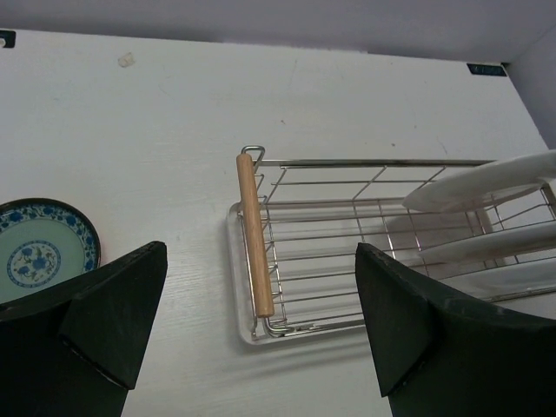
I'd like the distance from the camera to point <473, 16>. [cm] Roughly 67.5 centimeters from the viewpoint.
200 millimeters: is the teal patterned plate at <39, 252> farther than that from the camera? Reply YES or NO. YES
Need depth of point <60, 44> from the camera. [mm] About 515 millimeters.
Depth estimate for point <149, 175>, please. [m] It's 0.470 meters away.
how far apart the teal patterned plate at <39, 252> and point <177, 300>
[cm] About 16.4 centimeters, straight-line.
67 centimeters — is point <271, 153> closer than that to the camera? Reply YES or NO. YES
